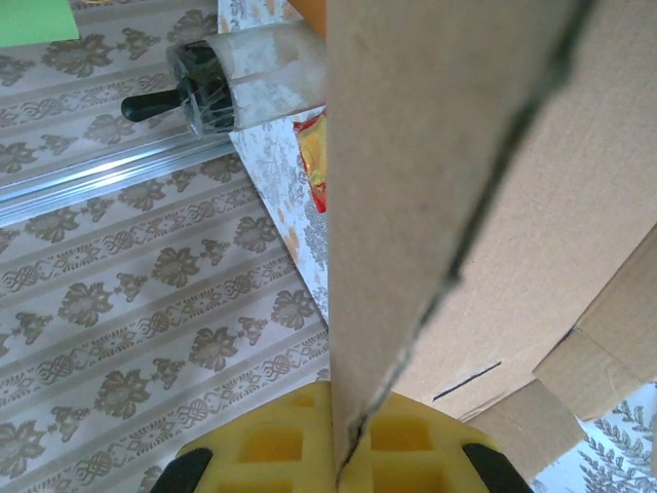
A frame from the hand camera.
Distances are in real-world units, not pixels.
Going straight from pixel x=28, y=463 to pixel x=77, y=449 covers 5.5 cm.
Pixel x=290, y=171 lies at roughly 46.7 cm from the camera.
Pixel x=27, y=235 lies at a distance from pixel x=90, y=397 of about 25.9 cm.
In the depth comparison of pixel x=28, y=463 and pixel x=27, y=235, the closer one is pixel x=28, y=463.
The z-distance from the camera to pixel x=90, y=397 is 54.8 cm.
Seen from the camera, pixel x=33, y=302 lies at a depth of 56.6 cm.
